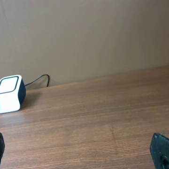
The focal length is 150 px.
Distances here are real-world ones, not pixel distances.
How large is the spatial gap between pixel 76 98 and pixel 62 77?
15.8 centimetres

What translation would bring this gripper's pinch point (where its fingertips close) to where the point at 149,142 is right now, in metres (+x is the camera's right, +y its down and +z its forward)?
(0.136, 0.083, 0.217)

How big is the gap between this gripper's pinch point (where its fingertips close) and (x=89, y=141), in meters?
0.26

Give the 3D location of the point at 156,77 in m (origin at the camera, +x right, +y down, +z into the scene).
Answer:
(0.259, -0.026, 0.560)

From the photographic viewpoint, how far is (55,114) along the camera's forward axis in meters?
0.45

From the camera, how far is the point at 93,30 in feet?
1.84

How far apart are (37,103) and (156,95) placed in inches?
15.16

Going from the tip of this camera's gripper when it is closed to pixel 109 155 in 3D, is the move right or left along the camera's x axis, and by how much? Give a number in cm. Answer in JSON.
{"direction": "right", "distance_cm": 5.5}

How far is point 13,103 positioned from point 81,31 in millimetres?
346

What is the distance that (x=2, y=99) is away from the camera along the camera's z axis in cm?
48.1

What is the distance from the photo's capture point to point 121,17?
54.9 cm

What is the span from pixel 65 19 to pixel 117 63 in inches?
10.39

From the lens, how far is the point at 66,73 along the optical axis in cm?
62.8

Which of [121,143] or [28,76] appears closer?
[121,143]

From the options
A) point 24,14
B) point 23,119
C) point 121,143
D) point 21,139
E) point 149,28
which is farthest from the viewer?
point 149,28

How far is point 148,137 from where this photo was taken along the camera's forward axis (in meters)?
0.32

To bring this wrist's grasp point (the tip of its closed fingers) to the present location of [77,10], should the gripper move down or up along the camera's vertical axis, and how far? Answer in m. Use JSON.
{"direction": "up", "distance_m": 0.293}

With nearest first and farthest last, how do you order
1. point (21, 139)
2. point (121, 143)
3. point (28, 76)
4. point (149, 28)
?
point (121, 143), point (21, 139), point (149, 28), point (28, 76)

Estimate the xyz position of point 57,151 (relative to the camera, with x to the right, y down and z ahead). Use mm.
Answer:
(-60, 145, 327)

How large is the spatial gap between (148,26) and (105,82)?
0.853 ft

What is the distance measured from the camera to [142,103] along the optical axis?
0.43 metres

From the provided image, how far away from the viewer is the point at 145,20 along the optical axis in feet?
1.84

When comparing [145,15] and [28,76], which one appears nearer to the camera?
[145,15]

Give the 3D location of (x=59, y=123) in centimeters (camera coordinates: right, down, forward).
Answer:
(-6.7, 10.6, 40.9)

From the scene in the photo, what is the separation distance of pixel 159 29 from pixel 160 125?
0.39 metres

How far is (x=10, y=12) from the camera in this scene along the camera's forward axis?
51.4 cm
